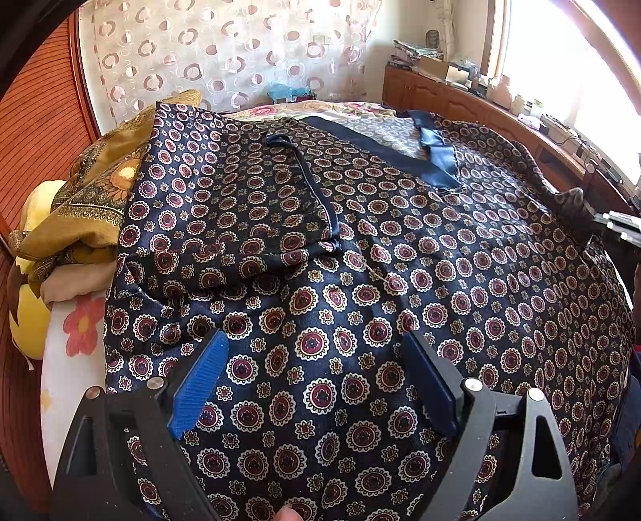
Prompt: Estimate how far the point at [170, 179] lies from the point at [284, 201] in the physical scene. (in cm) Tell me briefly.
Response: approx 9.4 cm

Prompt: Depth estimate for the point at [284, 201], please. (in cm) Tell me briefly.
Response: 17.6 cm.

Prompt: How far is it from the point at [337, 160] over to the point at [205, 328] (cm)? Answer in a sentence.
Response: I'd say 18.6 cm.

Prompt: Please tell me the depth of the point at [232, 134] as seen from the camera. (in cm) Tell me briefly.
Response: About 24.9 cm from the camera.

